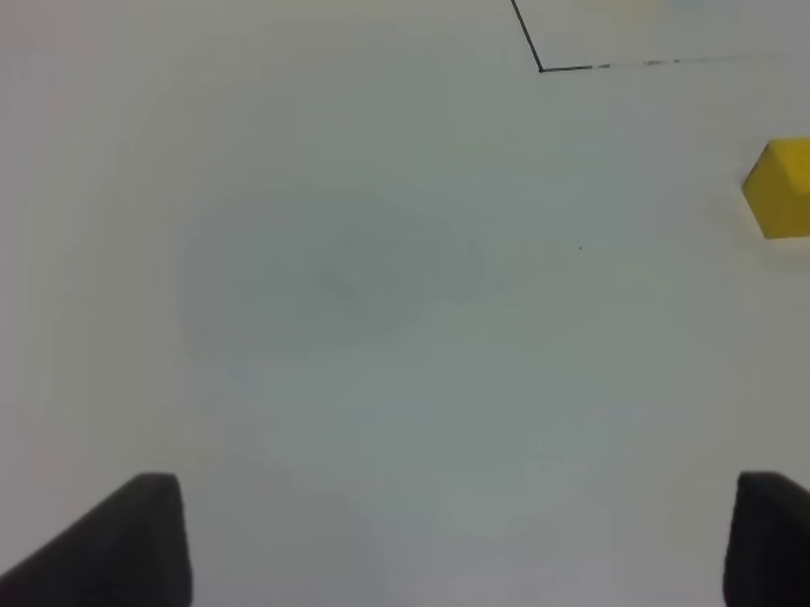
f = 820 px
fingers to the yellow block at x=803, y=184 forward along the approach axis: 32 centimetres
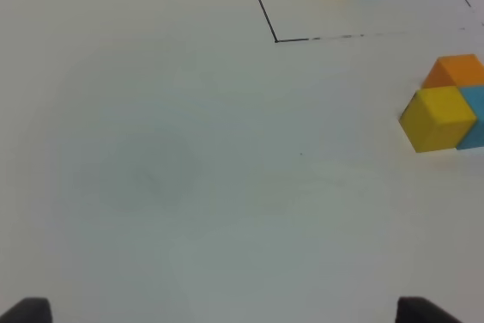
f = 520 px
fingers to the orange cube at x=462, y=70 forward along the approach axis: 36 centimetres
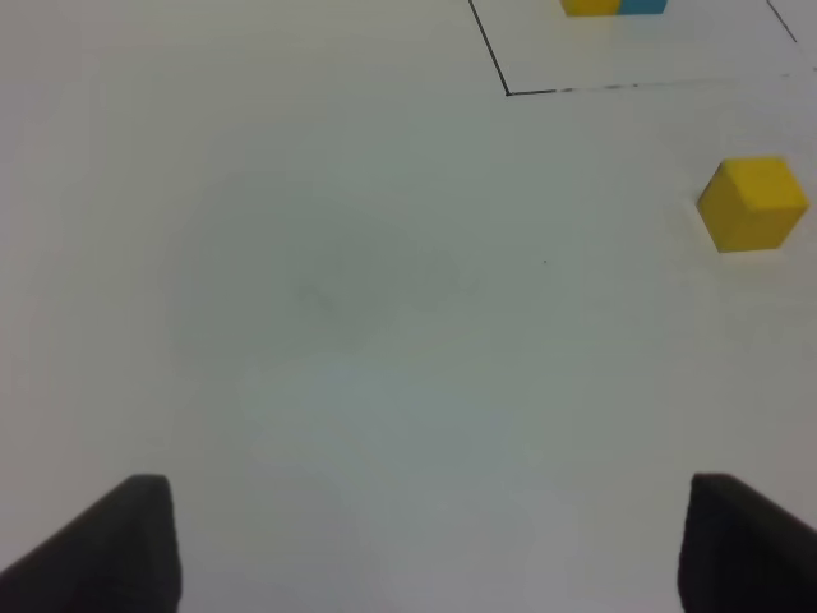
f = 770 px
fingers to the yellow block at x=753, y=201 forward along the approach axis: 32 centimetres
